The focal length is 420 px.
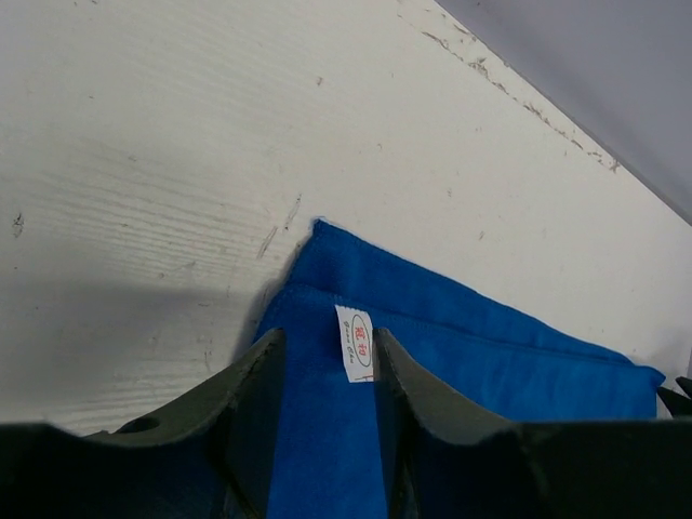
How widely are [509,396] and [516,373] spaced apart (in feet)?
0.059

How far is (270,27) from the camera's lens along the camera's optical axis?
0.173m

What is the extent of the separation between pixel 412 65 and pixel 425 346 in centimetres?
15.9

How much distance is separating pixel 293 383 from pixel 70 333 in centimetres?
9.2

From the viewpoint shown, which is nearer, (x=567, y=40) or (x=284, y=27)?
(x=284, y=27)

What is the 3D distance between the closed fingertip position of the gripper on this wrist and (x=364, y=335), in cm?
6.1

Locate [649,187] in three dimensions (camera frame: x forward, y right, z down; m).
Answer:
(0.502, 0.357, -0.091)

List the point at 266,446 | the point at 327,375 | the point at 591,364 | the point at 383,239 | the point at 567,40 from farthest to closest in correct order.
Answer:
the point at 591,364, the point at 567,40, the point at 383,239, the point at 327,375, the point at 266,446

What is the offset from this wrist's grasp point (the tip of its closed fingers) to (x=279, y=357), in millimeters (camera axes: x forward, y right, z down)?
(-23, -14, 4)

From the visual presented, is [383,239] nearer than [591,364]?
Yes

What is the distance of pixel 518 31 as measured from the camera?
269 mm

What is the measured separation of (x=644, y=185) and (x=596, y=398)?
25.3cm

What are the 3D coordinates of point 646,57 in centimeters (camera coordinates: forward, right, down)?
(27.3, 19.2, -13.4)

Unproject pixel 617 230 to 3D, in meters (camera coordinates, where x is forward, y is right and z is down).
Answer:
(0.431, 0.274, -0.033)

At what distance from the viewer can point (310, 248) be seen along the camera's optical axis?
19.4 cm

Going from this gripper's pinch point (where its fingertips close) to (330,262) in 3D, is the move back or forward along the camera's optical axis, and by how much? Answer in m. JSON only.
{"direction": "forward", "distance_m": 0.053}

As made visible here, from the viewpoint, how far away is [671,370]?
628 mm

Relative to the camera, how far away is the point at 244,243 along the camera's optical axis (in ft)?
0.578

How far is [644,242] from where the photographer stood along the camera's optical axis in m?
0.488

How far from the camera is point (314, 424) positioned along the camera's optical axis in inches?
7.99

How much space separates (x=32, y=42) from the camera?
126 mm

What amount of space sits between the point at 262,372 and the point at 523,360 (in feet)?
0.913

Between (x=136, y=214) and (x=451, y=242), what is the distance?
17.8 cm

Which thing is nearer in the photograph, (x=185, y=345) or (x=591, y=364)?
(x=185, y=345)

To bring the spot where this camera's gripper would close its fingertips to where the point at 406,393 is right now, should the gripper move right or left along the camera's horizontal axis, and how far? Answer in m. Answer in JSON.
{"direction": "right", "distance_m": 0.019}

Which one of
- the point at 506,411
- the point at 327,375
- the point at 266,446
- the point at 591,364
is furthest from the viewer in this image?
the point at 591,364

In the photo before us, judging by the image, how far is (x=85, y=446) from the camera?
3.7 centimetres
